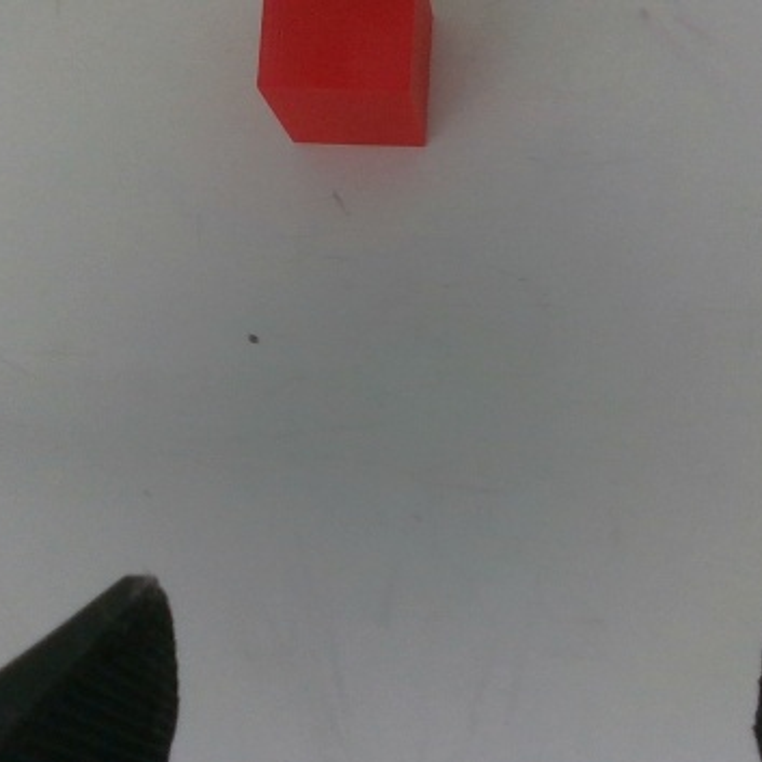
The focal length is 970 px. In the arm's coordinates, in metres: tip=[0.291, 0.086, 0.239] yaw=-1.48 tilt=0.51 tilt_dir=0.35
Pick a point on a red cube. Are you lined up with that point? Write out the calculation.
Red cube: at (346, 70)
Spot straight below the gripper: (526, 564)
Gap right in the image ≈ -0.048 m
Gap up in the image ≈ 0.144 m
Image right, in the arm's axes = (cos(yaw), sin(yaw)) = (cos(-1.48), sin(-1.48)) = (0.091, -0.996)
Image up, in the arm's axes = (-sin(yaw), cos(yaw)) = (0.996, 0.091)
Move = gap right × image right + gap up × image up = -0.048 × (0.091, -0.996) + 0.144 × (0.996, 0.091) = (0.139, 0.061) m
New position = tip + move = (0.291, 0.086) + (0.139, 0.061) = (0.430, 0.147) m
Length of the move = √(0.139² + 0.061²) = 0.152 m
Lined up (within 0.02 m)? 0.152 ≥ 0.02, so no
